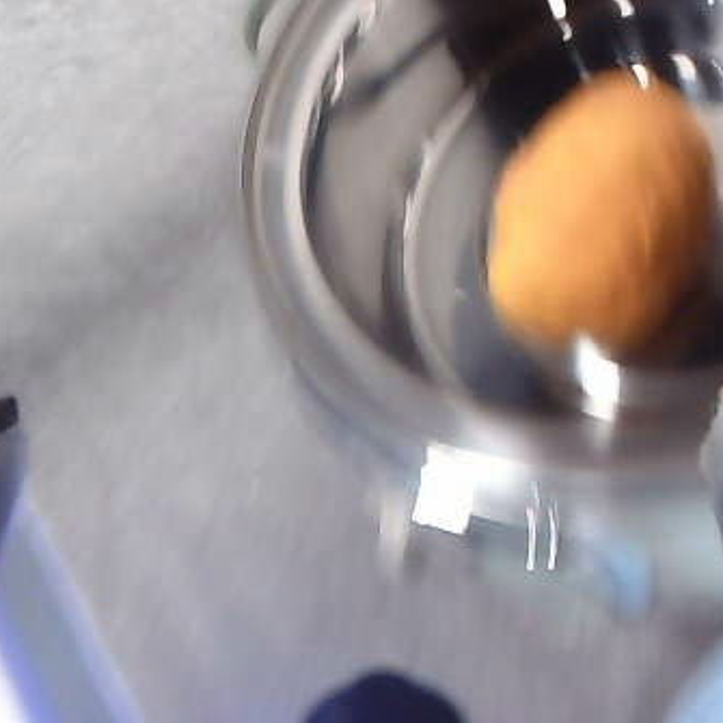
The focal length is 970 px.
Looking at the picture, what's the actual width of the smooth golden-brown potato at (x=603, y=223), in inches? 2.6 inches
